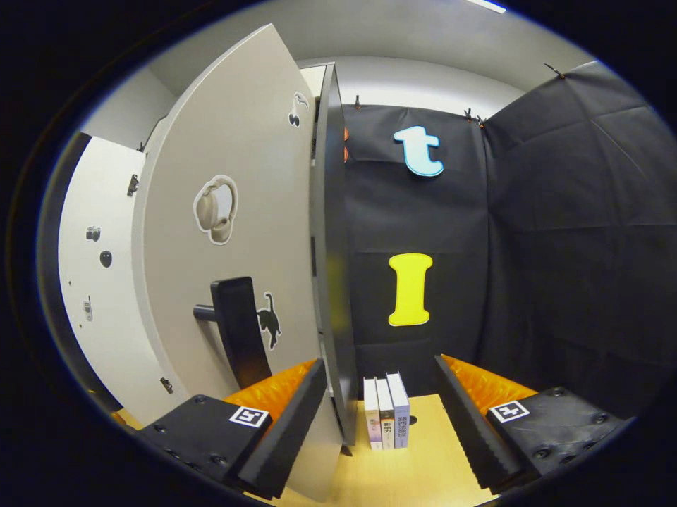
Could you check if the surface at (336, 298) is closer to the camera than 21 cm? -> No.
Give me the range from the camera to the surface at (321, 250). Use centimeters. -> Approx. 32.9 cm.
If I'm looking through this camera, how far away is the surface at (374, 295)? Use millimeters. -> Approx. 823 mm.
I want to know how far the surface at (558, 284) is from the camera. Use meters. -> Approx. 0.422 m.
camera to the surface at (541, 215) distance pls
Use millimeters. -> Approx. 500 mm.
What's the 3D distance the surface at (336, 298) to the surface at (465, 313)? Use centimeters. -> Approx. 71.8 cm.
